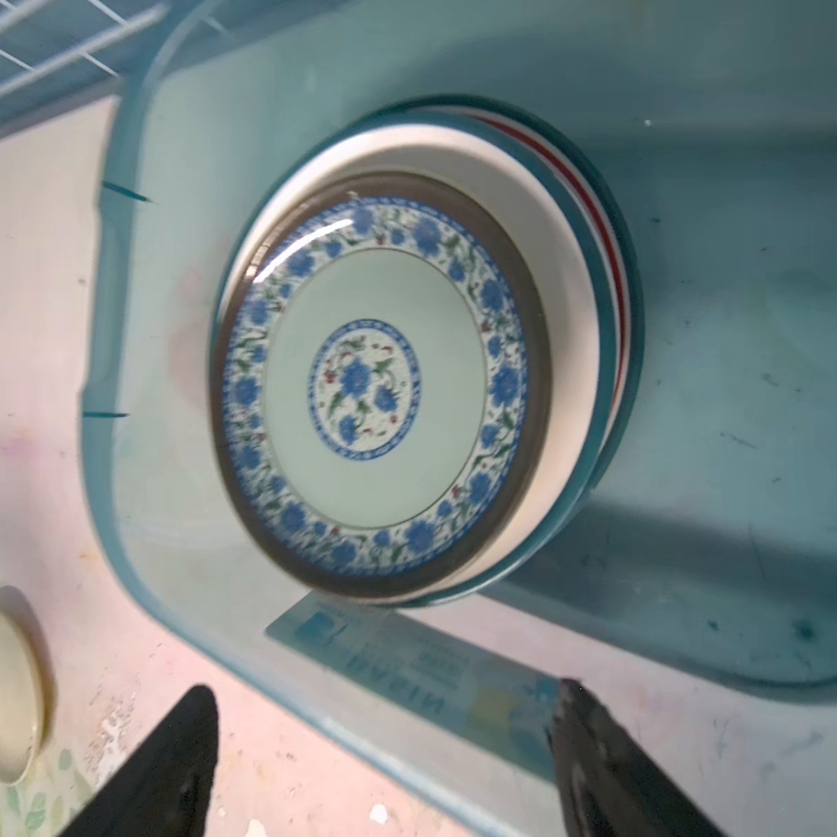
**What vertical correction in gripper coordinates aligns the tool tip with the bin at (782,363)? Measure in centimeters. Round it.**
Move 3cm up.

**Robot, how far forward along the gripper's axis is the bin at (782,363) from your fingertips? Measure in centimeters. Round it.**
10cm more.

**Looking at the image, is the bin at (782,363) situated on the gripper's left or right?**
It's right for the bin at (782,363).

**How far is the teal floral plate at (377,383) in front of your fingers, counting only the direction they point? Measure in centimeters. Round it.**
Around 12cm forward.

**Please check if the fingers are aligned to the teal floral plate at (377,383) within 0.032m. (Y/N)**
Y

